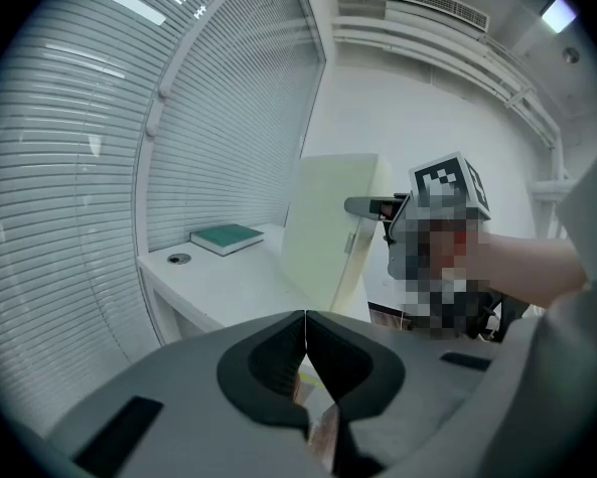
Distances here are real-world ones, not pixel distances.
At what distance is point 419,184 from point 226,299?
1.180 ft

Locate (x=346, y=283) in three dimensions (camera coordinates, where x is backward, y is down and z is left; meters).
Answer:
(-0.284, 0.087, -0.094)

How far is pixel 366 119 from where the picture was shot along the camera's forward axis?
104.4 cm

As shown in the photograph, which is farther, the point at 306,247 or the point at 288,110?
the point at 288,110

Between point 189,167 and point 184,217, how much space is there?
0.172 m

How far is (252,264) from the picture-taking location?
443 mm

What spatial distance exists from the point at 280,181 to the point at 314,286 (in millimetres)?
890

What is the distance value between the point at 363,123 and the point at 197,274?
1540 millimetres

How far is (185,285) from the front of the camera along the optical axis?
0.278 metres

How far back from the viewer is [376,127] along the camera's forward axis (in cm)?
104.5

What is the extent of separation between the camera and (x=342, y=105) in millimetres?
1053

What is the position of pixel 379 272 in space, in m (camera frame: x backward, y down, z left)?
(-1.382, 0.335, -0.797)

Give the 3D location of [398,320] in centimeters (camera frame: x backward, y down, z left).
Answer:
(-136.5, 90.4, -107.9)

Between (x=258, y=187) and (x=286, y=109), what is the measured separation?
0.552 metres

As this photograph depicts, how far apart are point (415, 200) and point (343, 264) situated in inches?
6.54

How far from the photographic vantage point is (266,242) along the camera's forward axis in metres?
0.662

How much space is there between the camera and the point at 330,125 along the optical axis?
1120 mm

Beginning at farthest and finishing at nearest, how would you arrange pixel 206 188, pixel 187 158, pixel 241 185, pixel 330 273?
pixel 241 185, pixel 206 188, pixel 187 158, pixel 330 273

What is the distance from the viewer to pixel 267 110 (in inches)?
25.30

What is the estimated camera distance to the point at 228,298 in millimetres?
281

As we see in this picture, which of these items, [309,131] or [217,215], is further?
[309,131]

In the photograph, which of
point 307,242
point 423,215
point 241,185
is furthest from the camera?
point 241,185

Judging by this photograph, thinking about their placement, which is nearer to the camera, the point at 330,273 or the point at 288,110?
the point at 330,273
